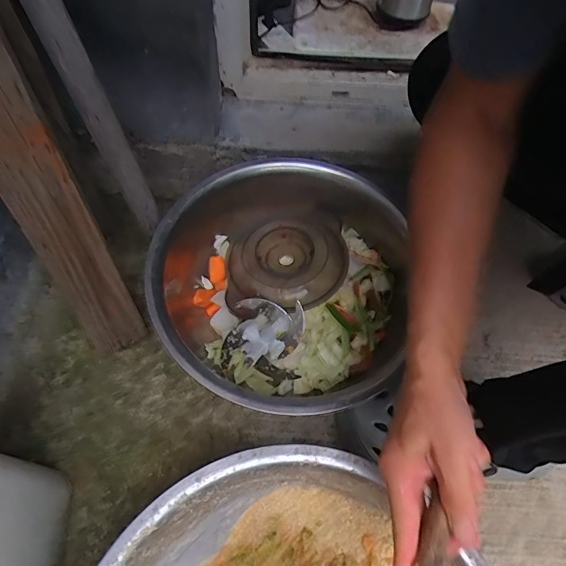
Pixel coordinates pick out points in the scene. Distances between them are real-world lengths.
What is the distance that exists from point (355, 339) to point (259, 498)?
0.23 metres

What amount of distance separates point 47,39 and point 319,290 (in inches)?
15.20

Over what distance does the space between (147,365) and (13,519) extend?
0.742 feet

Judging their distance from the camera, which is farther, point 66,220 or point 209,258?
point 209,258

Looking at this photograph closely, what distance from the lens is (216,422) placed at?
20.12 inches

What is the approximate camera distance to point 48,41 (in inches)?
14.44

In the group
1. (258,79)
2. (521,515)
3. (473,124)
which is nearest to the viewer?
(473,124)

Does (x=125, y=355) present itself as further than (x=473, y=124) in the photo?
Yes

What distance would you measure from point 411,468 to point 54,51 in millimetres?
473

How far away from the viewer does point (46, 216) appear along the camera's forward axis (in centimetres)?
41.5

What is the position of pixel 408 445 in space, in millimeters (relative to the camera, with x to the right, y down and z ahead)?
(93, 120, 300)

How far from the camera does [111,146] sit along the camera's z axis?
0.46m

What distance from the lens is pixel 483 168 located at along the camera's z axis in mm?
336

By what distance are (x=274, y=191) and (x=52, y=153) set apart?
1.027 ft

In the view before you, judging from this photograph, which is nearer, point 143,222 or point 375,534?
point 375,534

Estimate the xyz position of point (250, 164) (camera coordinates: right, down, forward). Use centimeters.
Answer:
(-4.5, -16.8, 57.4)

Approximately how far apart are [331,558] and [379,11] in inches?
32.97

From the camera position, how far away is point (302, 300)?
53.2 centimetres

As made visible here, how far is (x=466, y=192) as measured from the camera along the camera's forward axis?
0.33 m

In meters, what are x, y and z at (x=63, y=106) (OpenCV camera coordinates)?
(-0.304, -0.245, 0.560)

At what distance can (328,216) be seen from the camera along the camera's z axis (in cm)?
61.8

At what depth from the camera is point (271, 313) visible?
525 mm

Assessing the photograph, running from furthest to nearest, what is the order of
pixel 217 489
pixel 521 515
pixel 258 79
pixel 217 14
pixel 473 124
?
pixel 258 79 → pixel 217 14 → pixel 521 515 → pixel 217 489 → pixel 473 124
